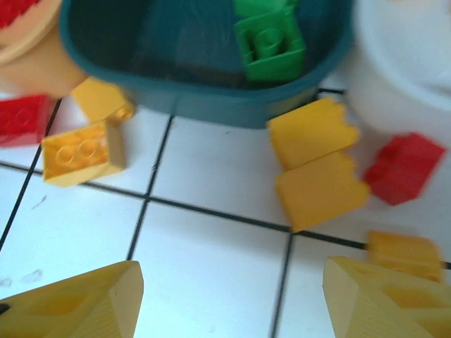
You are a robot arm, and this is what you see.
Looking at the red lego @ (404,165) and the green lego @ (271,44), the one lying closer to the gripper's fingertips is the red lego.
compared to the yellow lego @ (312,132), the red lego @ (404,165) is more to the right in this shot.
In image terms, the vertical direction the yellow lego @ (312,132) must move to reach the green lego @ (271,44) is up.
